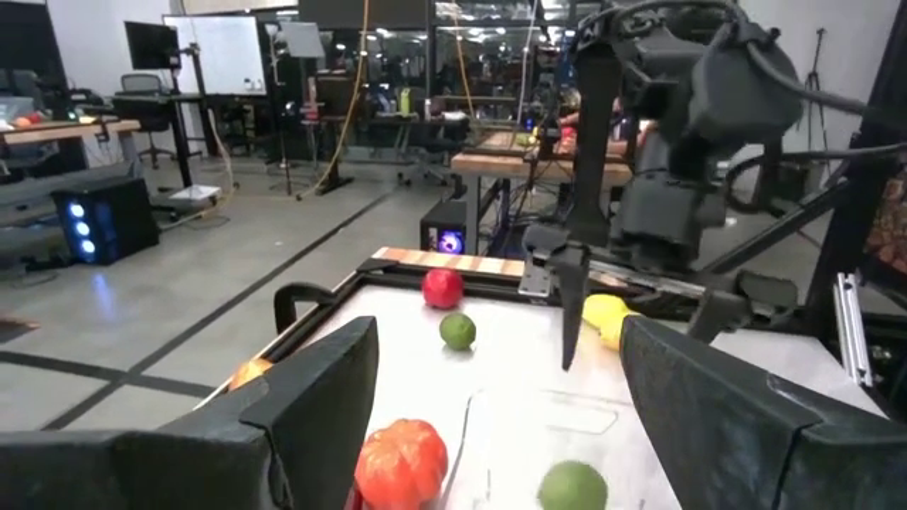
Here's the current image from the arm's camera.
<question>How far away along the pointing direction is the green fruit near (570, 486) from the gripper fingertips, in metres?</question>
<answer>roughly 0.189 metres</answer>
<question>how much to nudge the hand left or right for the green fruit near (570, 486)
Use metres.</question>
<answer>0.080 metres to the right</answer>
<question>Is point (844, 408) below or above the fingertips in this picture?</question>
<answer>below</answer>
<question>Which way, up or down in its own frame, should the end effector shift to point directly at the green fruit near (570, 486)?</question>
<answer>down</answer>
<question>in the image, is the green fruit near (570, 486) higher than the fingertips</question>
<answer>no</answer>
